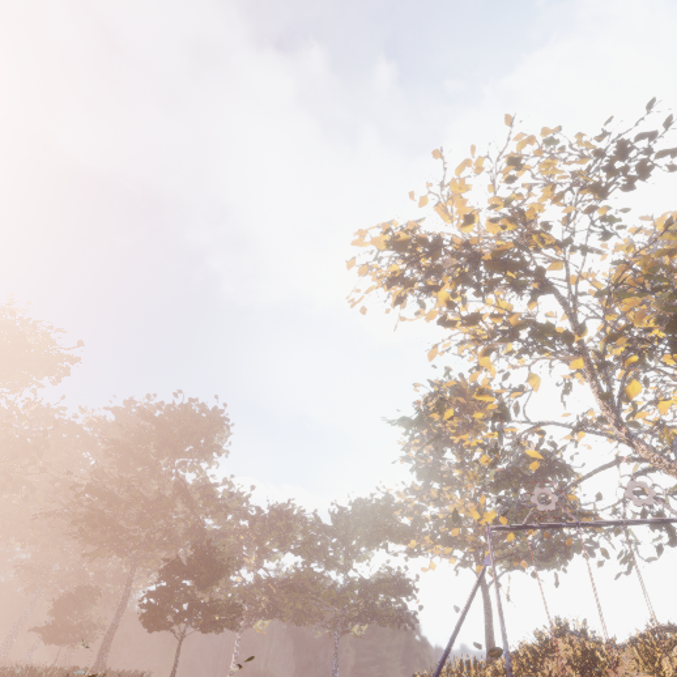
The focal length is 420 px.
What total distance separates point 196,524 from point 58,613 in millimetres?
16401

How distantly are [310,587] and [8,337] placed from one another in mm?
44122

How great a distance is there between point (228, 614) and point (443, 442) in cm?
2907

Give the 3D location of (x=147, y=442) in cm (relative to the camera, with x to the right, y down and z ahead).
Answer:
(-2068, 1132, 4558)

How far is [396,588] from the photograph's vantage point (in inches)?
1727

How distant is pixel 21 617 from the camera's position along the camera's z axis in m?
52.2

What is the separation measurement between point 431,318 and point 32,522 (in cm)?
5603

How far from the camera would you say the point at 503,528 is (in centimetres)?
1210

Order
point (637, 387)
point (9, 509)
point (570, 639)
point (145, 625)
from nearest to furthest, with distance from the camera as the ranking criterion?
point (637, 387)
point (570, 639)
point (145, 625)
point (9, 509)

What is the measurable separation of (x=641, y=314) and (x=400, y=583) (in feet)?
116

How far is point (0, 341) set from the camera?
49057 millimetres

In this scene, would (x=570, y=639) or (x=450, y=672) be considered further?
(x=450, y=672)

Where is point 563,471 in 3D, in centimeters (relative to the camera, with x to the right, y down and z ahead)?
(2216, 1301, 4015)

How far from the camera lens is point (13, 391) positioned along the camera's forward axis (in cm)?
5347

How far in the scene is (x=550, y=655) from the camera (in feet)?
68.5

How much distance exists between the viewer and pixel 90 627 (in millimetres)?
41483

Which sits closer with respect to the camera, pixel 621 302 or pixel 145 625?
pixel 621 302

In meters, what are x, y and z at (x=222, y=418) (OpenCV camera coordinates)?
(-13.20, 9.30, 48.22)

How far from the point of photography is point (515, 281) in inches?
845

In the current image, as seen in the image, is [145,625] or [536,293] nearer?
[536,293]

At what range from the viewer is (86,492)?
38.1 metres

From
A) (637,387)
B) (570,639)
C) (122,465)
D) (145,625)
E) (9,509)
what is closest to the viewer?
(637,387)

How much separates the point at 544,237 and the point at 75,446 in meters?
64.9
